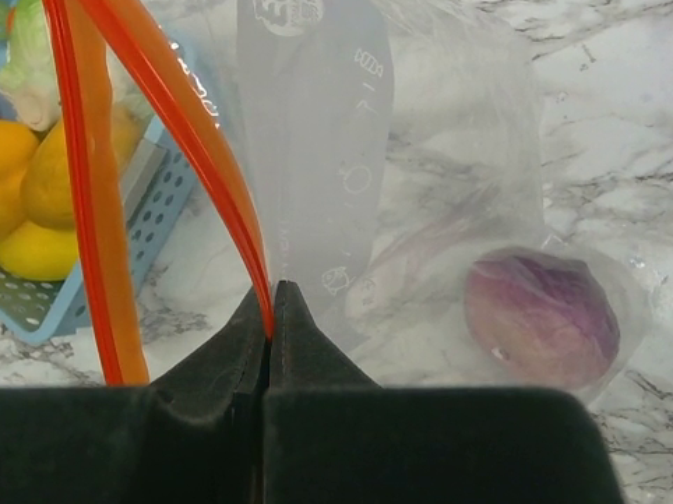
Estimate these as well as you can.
**Question:** Range to pixel x=105, y=9 (centimetres)? Digits only.
**Answer:** 9.6

**Question:** Taking depth into account, what's the distance between pixel x=105, y=9 and pixel x=388, y=194 (centimetres)? Digits only.
**Answer:** 27.1

**Question:** distance from pixel x=455, y=53 to pixel x=194, y=360 (centimetres)? Digits only.
**Answer:** 31.5

**Question:** Q: distance between pixel x=534, y=112 and pixel x=541, y=239 (centimetres)? Digits only.
**Answer:** 7.8

**Question:** Which one's further back, pixel x=194, y=360 or pixel x=455, y=53?
**Answer:** pixel x=455, y=53

**Question:** Depth reading at pixel x=534, y=112 (centimetres)? Digits only.
**Answer:** 33.6

